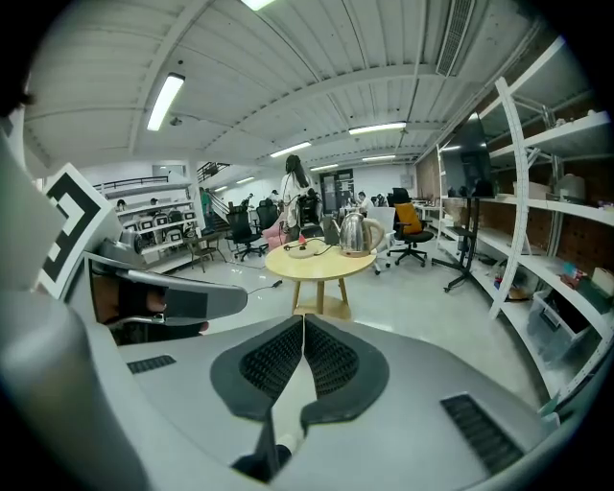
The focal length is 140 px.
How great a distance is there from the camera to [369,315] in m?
1.14

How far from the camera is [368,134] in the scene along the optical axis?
339.6 cm

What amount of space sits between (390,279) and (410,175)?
5.25 meters

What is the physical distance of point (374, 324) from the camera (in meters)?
1.04

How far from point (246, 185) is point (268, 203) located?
2.52 meters

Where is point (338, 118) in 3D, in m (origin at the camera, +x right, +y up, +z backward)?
(0.775, 2.837, -2.661)

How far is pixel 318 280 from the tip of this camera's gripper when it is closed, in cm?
41.1

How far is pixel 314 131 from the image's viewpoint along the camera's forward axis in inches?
129.09

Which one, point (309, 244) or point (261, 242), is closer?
point (309, 244)

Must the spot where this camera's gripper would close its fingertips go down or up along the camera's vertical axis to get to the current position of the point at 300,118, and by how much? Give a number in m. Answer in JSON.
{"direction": "up", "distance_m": 2.772}

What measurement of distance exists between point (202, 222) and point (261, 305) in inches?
123.50

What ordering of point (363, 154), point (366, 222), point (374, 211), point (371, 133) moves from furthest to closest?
point (363, 154) > point (371, 133) > point (374, 211) > point (366, 222)

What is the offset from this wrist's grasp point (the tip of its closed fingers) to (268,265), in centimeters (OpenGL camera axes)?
(-16.4, -5.5, -56.4)

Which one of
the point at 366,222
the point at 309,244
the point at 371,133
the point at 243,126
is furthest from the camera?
the point at 371,133

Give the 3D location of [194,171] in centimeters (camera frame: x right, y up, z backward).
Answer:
(-284.4, 184.8, -298.8)

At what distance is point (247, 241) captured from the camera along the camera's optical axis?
112.17 inches

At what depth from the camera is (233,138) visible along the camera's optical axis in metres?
2.94

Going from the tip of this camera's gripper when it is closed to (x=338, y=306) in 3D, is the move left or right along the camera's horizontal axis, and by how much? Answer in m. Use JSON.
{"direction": "right", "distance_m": 0.245}

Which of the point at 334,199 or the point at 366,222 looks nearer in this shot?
the point at 366,222

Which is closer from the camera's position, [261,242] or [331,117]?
[331,117]

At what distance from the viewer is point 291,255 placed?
72.7 cm

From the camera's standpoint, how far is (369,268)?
1.98m

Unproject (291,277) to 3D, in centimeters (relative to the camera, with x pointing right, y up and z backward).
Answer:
(-4.9, -13.3, -53.4)

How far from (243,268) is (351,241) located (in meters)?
2.27

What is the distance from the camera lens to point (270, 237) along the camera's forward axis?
252.0cm

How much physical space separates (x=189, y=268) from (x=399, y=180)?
23.364 feet

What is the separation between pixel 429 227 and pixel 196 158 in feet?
23.21
